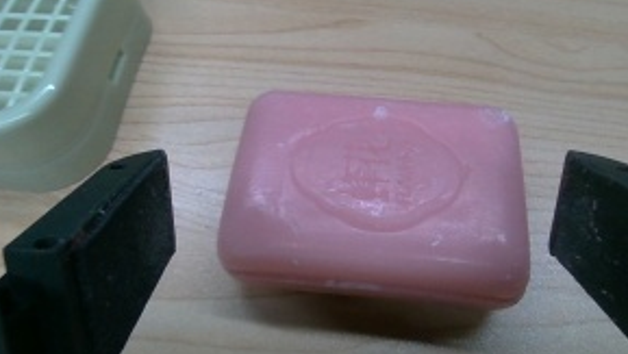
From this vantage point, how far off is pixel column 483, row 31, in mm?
approx. 180 millimetres
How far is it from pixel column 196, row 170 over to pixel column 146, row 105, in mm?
approx. 34 millimetres
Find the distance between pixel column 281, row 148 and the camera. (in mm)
approx. 124 millimetres
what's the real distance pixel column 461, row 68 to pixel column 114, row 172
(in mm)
approx. 131 millimetres
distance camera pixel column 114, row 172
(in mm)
approx. 85 millimetres
